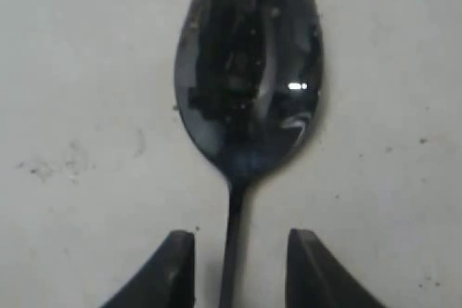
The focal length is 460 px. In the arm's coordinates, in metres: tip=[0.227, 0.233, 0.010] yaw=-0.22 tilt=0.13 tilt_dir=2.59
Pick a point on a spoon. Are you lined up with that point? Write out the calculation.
Spoon: pixel (250, 58)
Spot straight below the gripper: (249, 224)
Gap right in the image ≈ 0.000 m
Gap up in the image ≈ 0.052 m
Image right, in the arm's axes = (cos(yaw), sin(yaw)) = (cos(-0.22), sin(-0.22)) = (0.976, -0.218)
Image up, in the arm's axes = (-sin(yaw), cos(yaw)) = (0.218, 0.976)
Move = gap right × image right + gap up × image up = 0.000 × (0.976, -0.218) + 0.052 × (0.218, 0.976) = (0.011, 0.051) m
New position = tip + move = (0.227, 0.233) + (0.011, 0.051) = (0.238, 0.284) m
Length of the move = √(0.011² + 0.051²) = 0.052 m
Lined up (within 0.02 m)? 0.052 ≥ 0.02, so no
